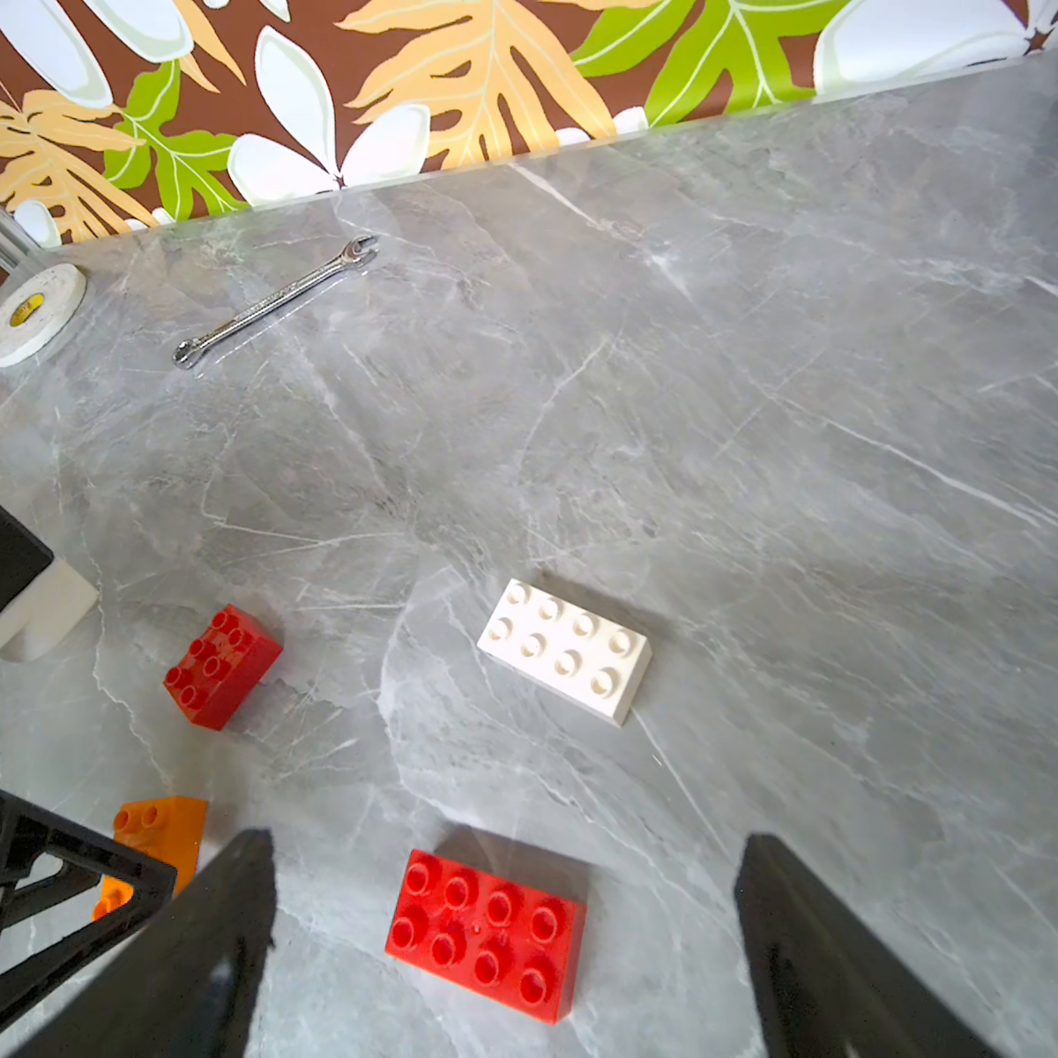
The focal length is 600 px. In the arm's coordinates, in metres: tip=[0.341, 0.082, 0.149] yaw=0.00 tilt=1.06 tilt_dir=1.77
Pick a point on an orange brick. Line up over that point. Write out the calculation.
Orange brick: pixel (160, 828)
Going straight down, the gripper lands at: (643, 903)
Offset right in the picture ~ -0.204 m
Offset up in the picture ~ 0.026 m
Picture right, in the arm's axes = (cos(yaw), sin(yaw)) = (cos(0.00), sin(0.00)) = (1.000, 0.000)
Picture up, in the arm's axes = (-sin(yaw), cos(yaw)) = (0.000, 1.000)
Move = offset right * picture right + offset up * picture up = -0.204 * (1.000, 0.000) + 0.026 * (0.000, 1.000) = (-0.204, 0.026) m
Goal = tip + move = (0.341, 0.082) + (-0.204, 0.026) = (0.137, 0.108) m
Length of the move = sqrt((-0.204)**2 + 0.026**2) = 0.206 m
Lined up before the move (within 0.02 m)? 0.206 >= 0.02, so no
